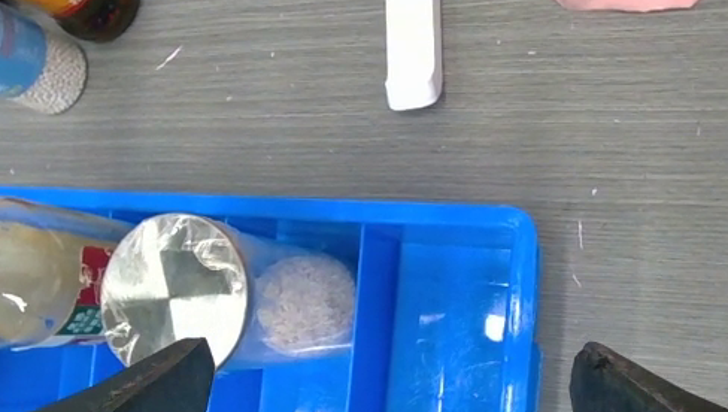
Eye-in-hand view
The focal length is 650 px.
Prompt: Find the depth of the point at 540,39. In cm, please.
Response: 38.7 centimetres.

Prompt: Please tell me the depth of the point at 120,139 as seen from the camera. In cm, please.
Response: 48.6 centimetres.

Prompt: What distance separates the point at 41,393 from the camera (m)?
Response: 0.448 metres.

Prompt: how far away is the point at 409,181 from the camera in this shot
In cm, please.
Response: 40.1 centimetres.

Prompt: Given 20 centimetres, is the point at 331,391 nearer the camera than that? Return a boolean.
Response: False

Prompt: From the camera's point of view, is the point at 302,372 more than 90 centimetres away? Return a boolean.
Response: False

